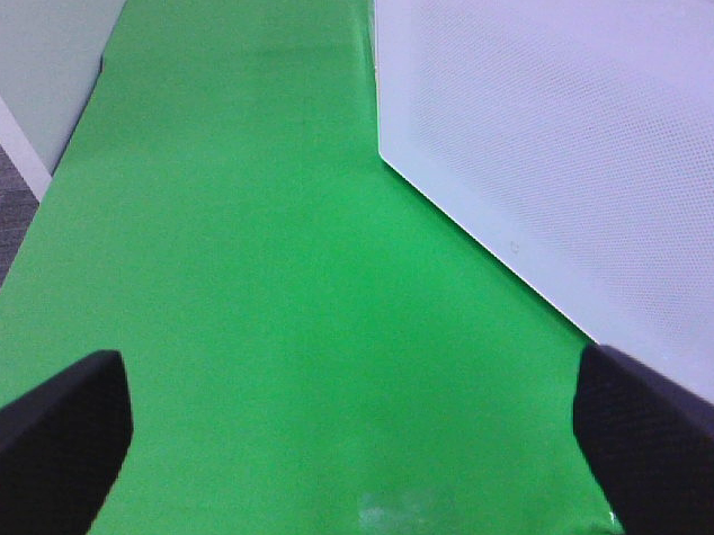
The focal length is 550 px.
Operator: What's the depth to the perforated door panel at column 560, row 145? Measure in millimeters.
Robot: Somewhere near 344 mm.
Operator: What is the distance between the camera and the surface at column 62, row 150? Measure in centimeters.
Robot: It's roughly 61.9 cm from the lens.
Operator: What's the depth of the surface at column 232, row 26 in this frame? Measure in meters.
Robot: That's 0.767 m.
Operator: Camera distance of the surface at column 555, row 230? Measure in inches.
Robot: Estimated at 15.1 in.
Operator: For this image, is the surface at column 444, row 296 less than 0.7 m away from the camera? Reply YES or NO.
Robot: YES
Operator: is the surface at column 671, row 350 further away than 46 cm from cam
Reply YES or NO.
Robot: NO
